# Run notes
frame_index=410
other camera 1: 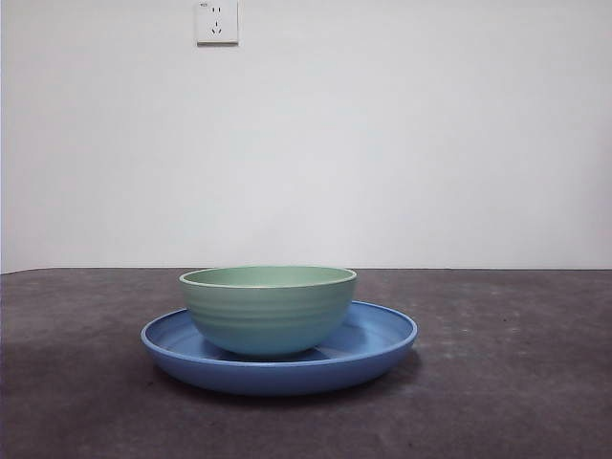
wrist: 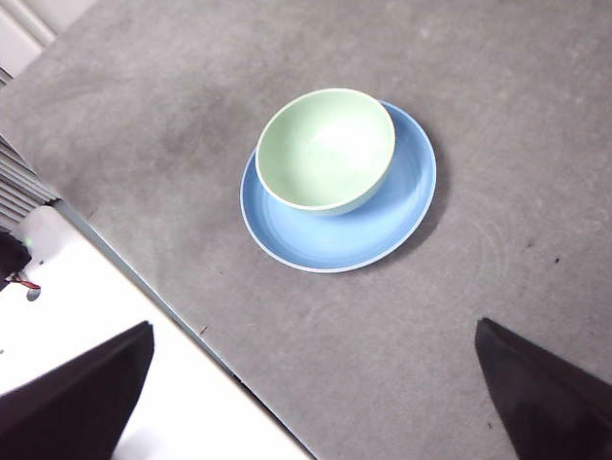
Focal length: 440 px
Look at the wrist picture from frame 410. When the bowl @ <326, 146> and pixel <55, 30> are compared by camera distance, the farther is pixel <55, 30>.
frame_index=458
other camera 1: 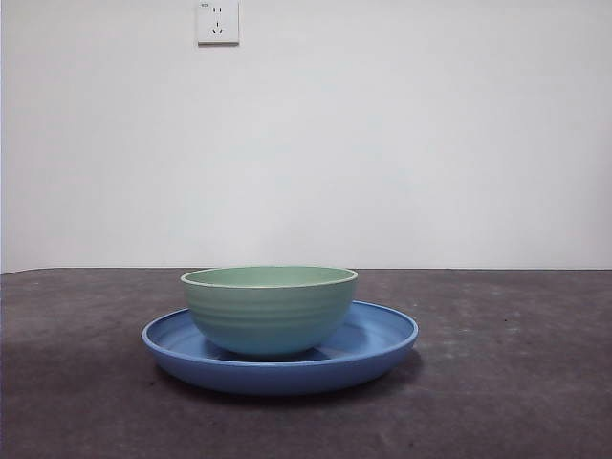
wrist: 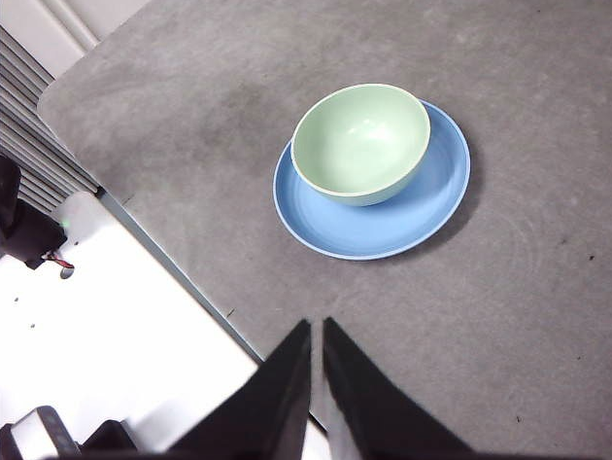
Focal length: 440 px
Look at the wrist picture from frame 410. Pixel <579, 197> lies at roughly 385 millimetres from the camera.
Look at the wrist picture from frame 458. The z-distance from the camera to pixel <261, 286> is 442 millimetres.
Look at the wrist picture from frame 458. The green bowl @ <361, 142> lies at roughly 471 millimetres from the camera.
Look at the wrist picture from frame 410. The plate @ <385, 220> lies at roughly 419 millimetres from the camera.
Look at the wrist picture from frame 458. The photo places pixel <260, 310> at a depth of 430 millimetres.
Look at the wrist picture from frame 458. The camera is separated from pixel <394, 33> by 553 millimetres.
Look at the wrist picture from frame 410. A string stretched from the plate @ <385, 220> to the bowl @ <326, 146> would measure 107 millimetres.
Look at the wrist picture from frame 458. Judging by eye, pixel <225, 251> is 475 millimetres from the camera.
